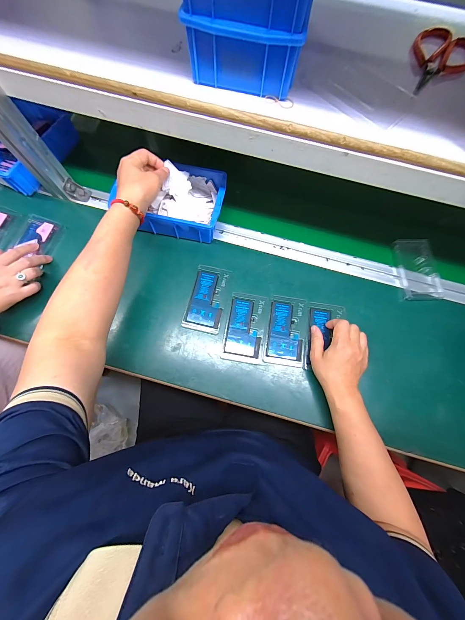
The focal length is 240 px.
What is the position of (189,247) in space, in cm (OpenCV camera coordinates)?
(-8.7, -12.8, 49.5)

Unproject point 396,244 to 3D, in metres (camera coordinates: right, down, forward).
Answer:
(0.340, -0.136, 0.504)

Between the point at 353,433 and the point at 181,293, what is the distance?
1.209 feet

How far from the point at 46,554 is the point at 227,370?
299 mm

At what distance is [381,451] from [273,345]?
22.4 cm

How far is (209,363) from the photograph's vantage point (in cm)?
43.4

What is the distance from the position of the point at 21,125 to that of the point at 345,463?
0.73m

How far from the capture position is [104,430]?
937mm

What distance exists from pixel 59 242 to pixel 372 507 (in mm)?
699

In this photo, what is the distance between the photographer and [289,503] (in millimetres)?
251

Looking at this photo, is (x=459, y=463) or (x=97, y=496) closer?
(x=97, y=496)

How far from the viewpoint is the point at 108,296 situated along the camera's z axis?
1.151 ft

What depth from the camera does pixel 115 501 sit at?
0.20 meters

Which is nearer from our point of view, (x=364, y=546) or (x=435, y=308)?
(x=364, y=546)

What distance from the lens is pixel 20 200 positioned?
1.665 feet

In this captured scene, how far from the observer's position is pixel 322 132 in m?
0.29

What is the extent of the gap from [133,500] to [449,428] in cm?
51.1

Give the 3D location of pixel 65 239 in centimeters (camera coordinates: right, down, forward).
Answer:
(-33.8, -14.2, 49.4)

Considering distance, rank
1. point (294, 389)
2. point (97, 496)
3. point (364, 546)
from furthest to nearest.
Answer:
point (294, 389) > point (364, 546) > point (97, 496)

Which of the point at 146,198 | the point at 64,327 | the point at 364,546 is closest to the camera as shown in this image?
the point at 364,546

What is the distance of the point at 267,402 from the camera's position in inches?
16.54

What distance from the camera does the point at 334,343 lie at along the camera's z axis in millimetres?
397

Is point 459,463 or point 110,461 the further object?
point 459,463
